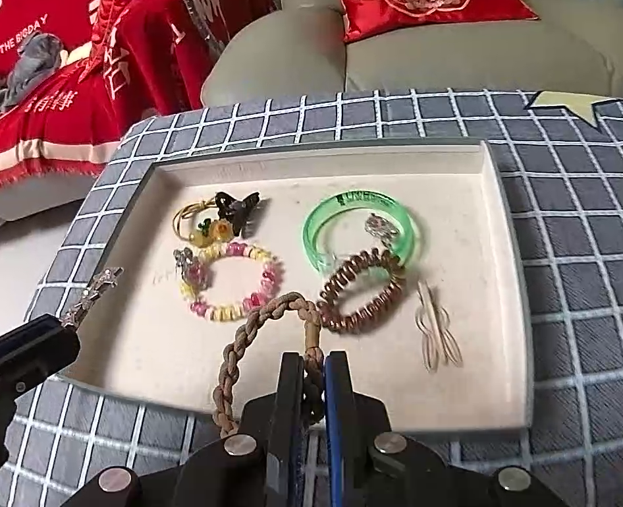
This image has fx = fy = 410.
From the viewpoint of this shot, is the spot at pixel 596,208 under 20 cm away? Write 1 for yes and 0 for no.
0

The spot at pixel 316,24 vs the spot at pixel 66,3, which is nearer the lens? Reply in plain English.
That would be the spot at pixel 316,24.

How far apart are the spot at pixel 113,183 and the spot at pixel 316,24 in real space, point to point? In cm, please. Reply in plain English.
They're about 59.1 cm apart.

